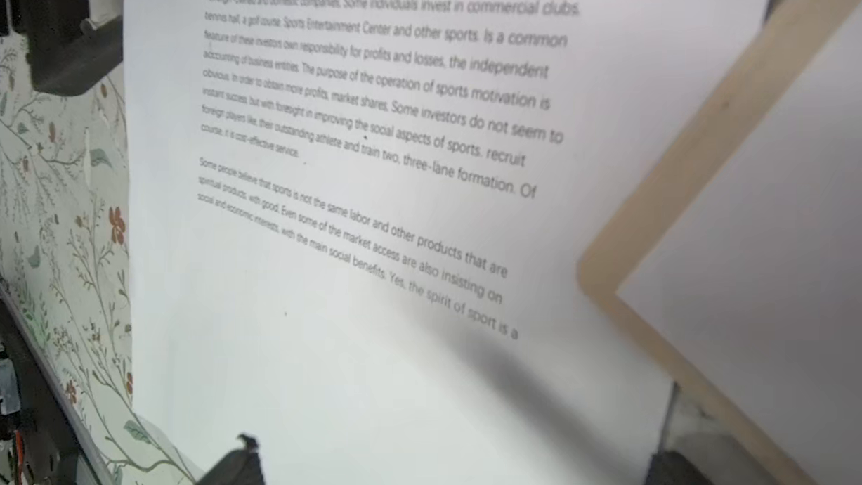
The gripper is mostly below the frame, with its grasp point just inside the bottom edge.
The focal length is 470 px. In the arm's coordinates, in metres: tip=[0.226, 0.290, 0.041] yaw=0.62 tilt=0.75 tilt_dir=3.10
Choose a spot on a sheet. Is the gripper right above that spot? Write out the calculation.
Sheet: pixel (443, 3)
Going straight down, the gripper lands at: (511, 430)
Gap right in the image ≈ -0.017 m
Gap up in the image ≈ 0.098 m
Image right, in the arm's axes = (cos(yaw), sin(yaw)) = (cos(0.62), sin(0.62)) = (0.814, 0.581)
Image up, in the arm's axes = (-sin(yaw), cos(yaw)) = (-0.581, 0.814)
Move = gap right × image right + gap up × image up = -0.017 × (0.814, 0.581) + 0.098 × (-0.581, 0.814) = (-0.071, 0.070) m
Target = tip + move = (0.226, 0.290) + (-0.071, 0.070) = (0.155, 0.360) m
Length of the move = √((-0.071)² + 0.070²) = 0.100 m
Lined up (within 0.02 m)? 0.100 ≥ 0.02, so no
